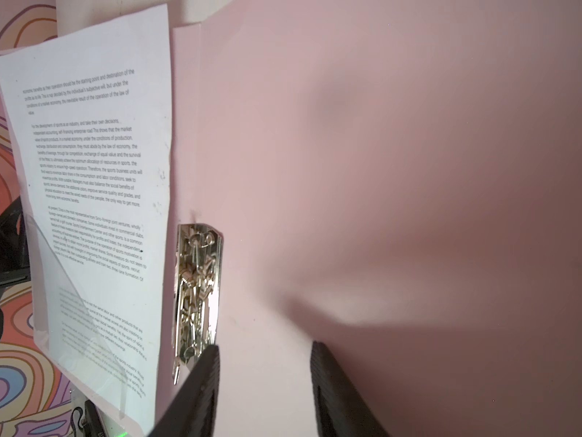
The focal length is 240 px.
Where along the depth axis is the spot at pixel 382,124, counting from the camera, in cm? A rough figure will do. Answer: 8 cm.
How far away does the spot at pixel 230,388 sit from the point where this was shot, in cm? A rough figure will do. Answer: 13 cm.
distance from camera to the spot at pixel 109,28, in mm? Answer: 148 mm.
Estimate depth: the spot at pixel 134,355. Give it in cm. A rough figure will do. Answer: 18 cm.
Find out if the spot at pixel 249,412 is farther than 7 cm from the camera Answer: Yes.
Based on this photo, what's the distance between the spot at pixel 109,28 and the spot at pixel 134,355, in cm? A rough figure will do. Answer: 23 cm.
